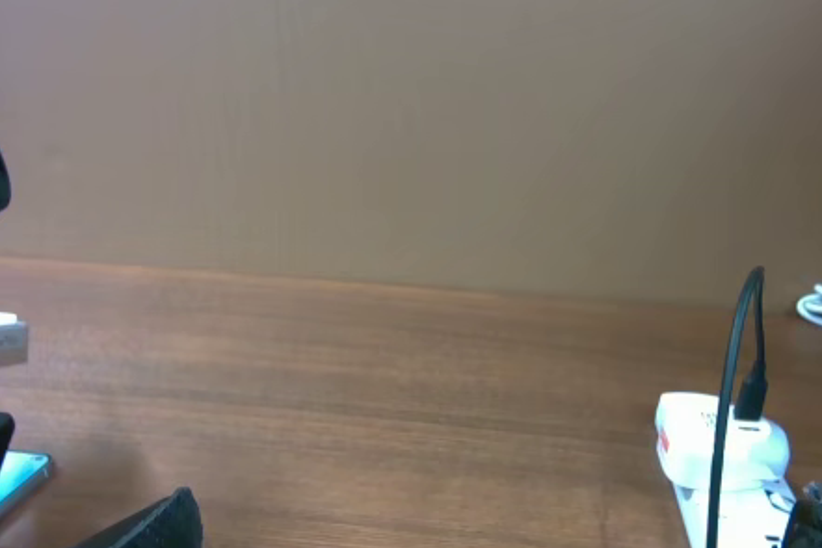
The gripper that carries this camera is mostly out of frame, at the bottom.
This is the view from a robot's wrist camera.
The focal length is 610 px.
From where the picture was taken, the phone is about 0.346 m away.
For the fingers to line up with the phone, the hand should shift 0.273 m left.
